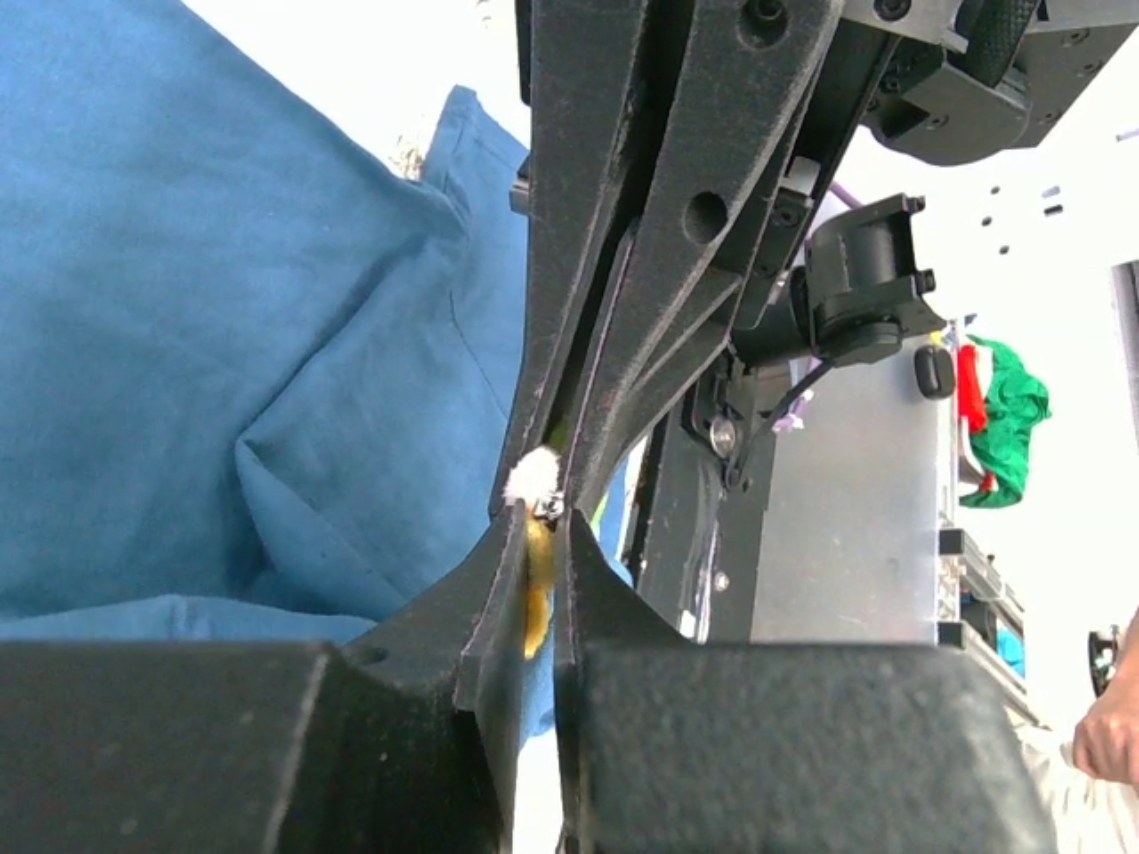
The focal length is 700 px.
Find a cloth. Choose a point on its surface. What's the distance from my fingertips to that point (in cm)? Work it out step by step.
Where the fingertips would meet: at (543, 524), depth ~ 14.9 cm
Cloth: at (1018, 395), depth ~ 105.9 cm
Ahead = object depth - fingertip depth = 105.9 - 14.9 = 91.0 cm
Right of the fingertips ~ 68.6 cm
Down from the fingertips ~ -8.0 cm
Distance = sqrt(ahead**2 + right**2 + down**2) = sqrt(91.0**2 + 68.6**2 + (-8.0)**2) = 114.2 cm
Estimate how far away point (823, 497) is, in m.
0.597
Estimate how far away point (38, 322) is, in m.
0.208
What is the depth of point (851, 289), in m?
0.413
